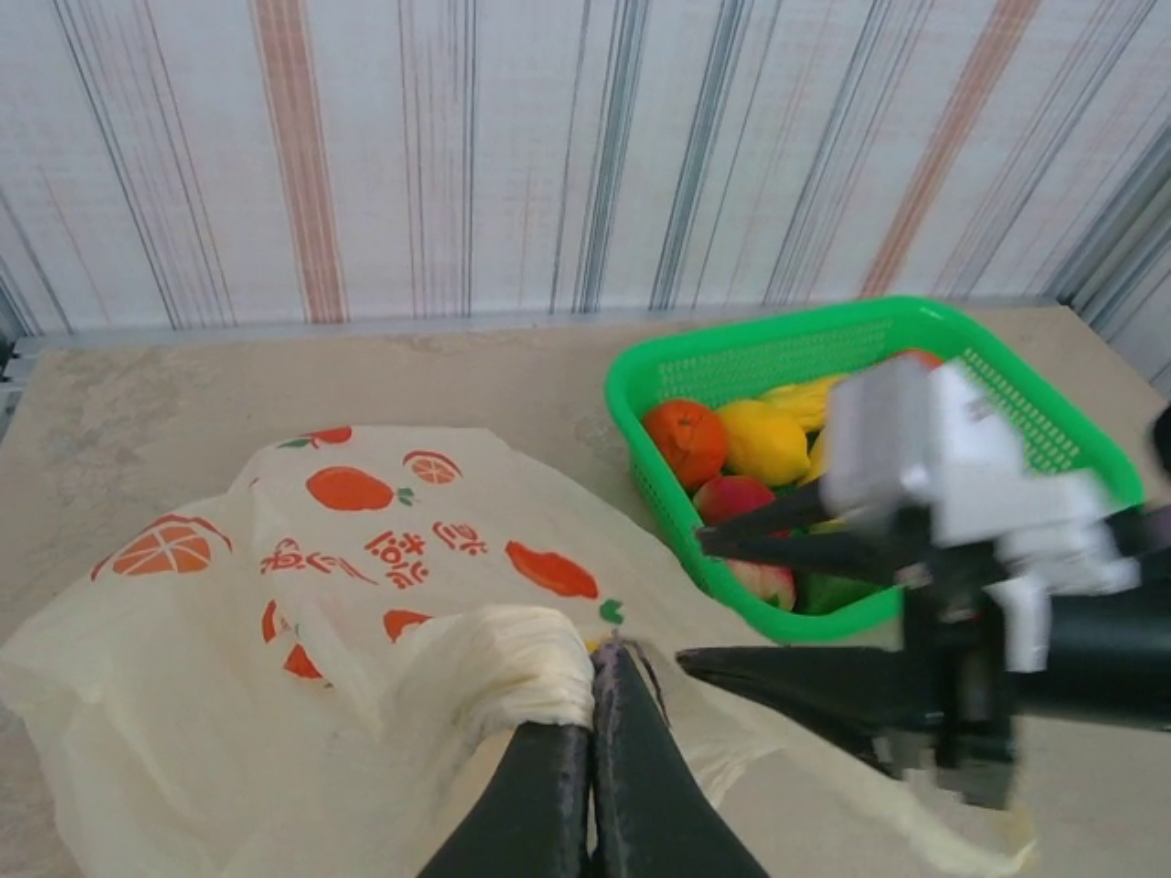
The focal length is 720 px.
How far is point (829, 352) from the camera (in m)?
0.644
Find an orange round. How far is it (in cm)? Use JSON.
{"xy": [685, 428], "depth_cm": 54.8}
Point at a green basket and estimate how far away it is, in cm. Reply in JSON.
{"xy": [734, 361], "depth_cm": 60.3}
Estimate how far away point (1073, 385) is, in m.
0.769
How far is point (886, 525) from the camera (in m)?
0.170
